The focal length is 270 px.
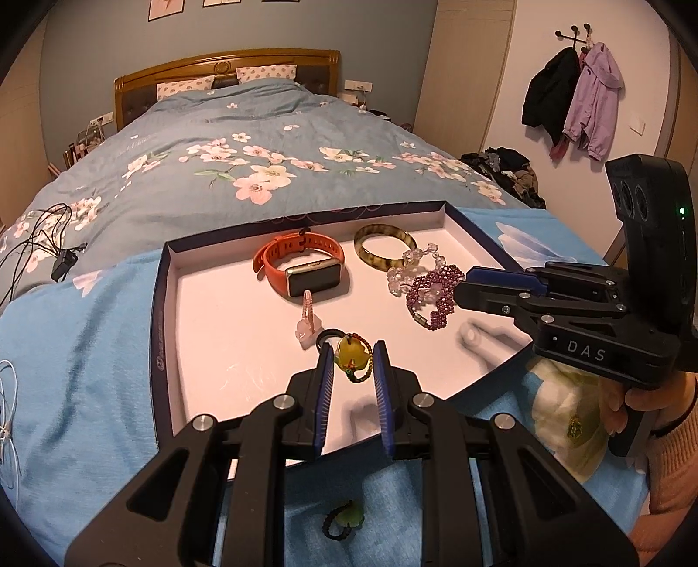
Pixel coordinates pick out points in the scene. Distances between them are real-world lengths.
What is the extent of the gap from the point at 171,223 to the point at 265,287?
0.884 feet

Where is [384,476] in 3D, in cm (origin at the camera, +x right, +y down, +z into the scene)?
(1.7, 10.6, 11.7)

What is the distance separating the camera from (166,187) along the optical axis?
1.256 ft

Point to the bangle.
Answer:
[384, 249]

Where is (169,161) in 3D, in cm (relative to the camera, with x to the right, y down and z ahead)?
(-40.9, -27.0, 45.5)

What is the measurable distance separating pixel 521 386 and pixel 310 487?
0.535 ft

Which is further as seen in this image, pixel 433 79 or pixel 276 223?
pixel 433 79

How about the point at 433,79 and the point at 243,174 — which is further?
the point at 433,79

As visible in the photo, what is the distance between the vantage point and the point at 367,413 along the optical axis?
0.474ft

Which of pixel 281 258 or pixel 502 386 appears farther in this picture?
pixel 281 258

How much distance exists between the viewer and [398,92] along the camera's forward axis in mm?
2022

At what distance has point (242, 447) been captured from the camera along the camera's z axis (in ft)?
0.189

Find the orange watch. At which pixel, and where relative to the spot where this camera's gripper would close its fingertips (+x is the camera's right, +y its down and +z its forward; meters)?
(306, 271), offset (-0.032, -0.042, 0.058)

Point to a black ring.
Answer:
[325, 337]

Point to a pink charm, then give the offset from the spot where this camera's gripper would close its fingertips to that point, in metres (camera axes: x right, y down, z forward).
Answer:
(308,325), offset (-0.028, -0.006, 0.040)

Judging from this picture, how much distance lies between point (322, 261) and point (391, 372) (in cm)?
11.5

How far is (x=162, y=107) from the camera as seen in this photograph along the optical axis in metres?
1.101

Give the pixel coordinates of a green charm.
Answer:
(345, 519)

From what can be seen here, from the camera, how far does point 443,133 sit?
198.8 cm

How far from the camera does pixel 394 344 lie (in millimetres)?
182

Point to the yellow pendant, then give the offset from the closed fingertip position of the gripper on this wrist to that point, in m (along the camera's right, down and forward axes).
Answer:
(349,356), offset (-0.001, 0.000, -0.008)

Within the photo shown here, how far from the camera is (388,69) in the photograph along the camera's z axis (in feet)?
5.952

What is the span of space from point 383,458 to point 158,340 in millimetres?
148
